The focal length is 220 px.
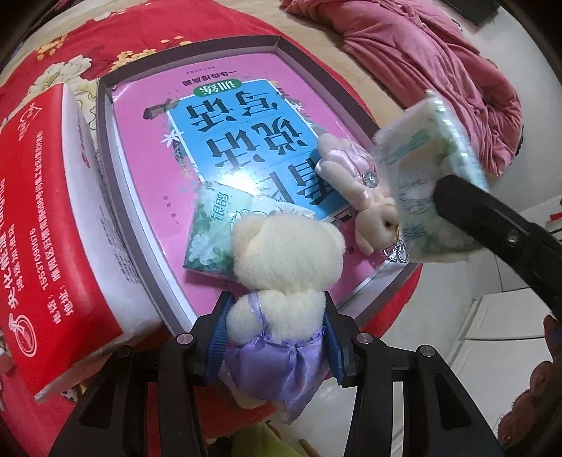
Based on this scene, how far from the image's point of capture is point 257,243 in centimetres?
9.4

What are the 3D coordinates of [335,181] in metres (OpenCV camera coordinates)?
(0.042, -0.043, 0.151)

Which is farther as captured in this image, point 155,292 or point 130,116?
point 130,116

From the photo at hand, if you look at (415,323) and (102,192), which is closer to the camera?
(102,192)

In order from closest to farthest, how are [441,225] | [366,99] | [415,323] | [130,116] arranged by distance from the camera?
[441,225]
[130,116]
[366,99]
[415,323]

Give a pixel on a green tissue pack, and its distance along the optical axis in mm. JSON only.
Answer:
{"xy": [210, 229], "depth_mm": 117}

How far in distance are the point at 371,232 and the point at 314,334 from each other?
93 millimetres

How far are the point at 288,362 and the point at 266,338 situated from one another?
0.015m

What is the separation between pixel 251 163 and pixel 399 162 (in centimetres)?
10.9

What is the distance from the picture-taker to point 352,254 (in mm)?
166

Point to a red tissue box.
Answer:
[46,229]

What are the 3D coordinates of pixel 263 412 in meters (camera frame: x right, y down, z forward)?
(-0.011, 0.134, 0.130)

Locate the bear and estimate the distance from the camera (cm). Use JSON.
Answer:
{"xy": [284, 277], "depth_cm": 9.3}

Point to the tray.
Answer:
(105, 116)

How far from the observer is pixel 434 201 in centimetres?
7.1

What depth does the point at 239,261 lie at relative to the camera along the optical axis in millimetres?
95

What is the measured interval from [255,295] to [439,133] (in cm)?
11.1

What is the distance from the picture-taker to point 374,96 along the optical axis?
25.7 cm

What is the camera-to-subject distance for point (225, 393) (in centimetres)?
9.6

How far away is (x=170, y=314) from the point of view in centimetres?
10.6

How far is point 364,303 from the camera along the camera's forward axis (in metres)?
0.146
